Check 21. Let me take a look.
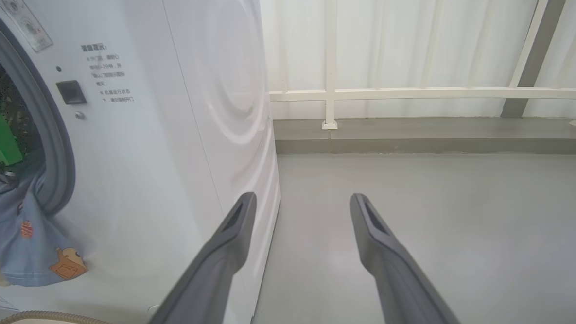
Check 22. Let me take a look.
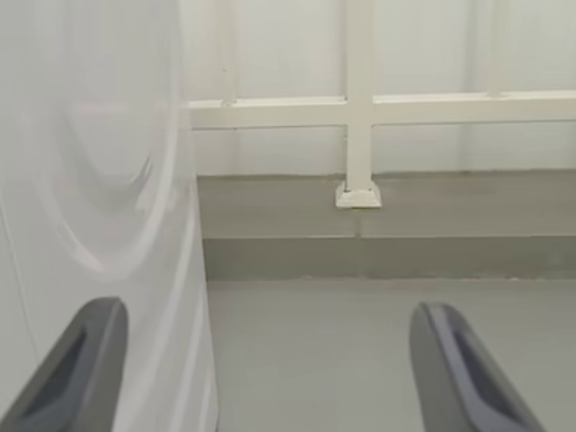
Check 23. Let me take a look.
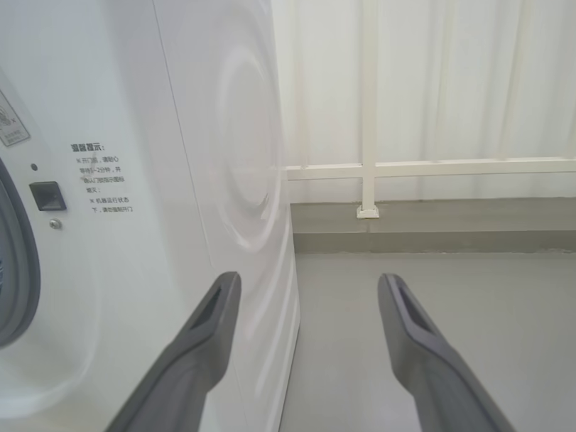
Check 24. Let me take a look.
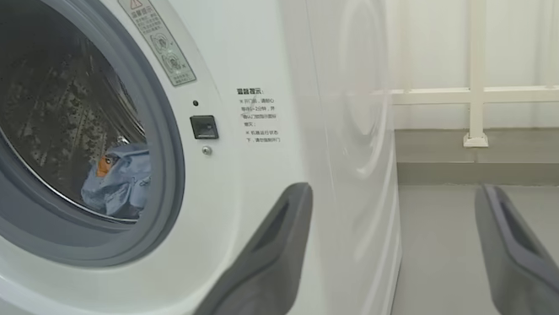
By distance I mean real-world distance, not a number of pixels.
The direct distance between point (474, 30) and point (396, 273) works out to 71.3 centimetres.
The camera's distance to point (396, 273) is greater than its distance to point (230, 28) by 48.6 centimetres.
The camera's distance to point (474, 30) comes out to 107.1 centimetres.
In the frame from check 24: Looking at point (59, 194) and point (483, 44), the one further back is point (483, 44).
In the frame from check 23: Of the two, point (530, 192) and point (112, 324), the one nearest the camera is point (112, 324).
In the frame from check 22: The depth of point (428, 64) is 119.0 centimetres.
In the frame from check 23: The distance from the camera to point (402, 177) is 123.0 centimetres.
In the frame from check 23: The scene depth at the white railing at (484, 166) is 109.0 centimetres.
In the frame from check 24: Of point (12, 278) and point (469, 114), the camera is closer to point (12, 278).
